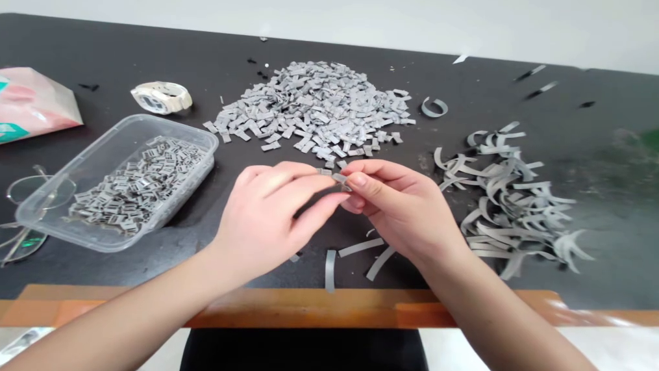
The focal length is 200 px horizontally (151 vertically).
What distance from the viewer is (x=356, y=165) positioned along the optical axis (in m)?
0.17

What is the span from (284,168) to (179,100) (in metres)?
0.25

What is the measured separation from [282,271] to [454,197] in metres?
0.27

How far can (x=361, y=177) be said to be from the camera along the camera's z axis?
156 mm

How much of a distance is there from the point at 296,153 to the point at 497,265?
1.053 feet

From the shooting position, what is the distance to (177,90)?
0.26 meters

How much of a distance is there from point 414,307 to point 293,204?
235mm

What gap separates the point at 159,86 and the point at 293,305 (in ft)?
1.40

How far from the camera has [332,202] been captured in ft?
0.51

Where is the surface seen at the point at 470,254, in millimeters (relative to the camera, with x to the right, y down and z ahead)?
(106, 68, 176)

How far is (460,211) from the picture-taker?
30.8cm

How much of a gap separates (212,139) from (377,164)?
178 millimetres

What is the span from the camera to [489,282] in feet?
0.60

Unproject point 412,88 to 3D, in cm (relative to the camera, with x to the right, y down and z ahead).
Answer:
(15.3, -23.9, 37.4)

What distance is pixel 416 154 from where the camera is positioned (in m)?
0.33

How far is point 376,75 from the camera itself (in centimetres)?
36.9

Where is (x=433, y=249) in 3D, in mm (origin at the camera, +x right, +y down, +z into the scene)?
(75, 61, 165)

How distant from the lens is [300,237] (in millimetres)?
150
